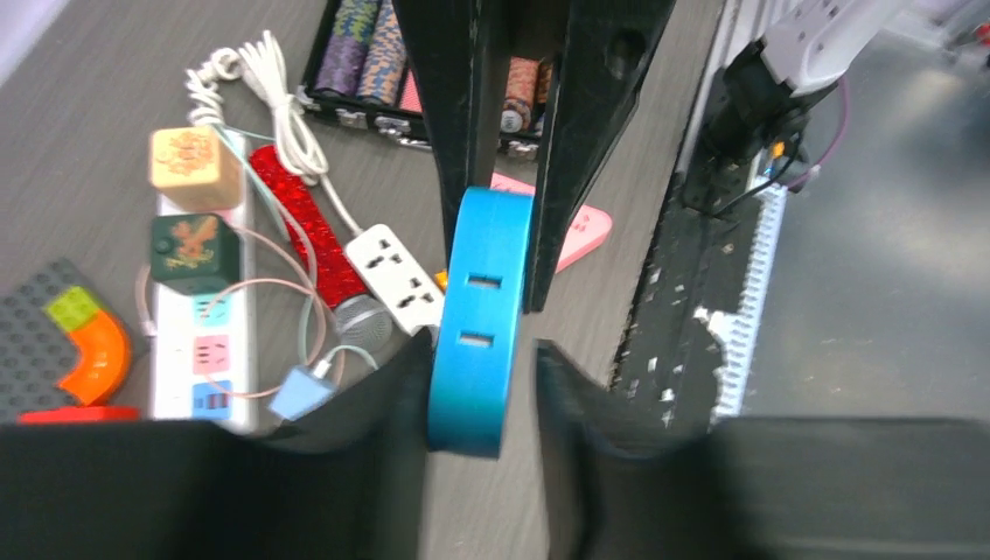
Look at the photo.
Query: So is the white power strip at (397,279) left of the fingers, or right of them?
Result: left
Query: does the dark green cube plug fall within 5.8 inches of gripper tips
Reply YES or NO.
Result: NO
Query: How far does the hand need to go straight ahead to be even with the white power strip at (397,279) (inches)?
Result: 9.1 inches
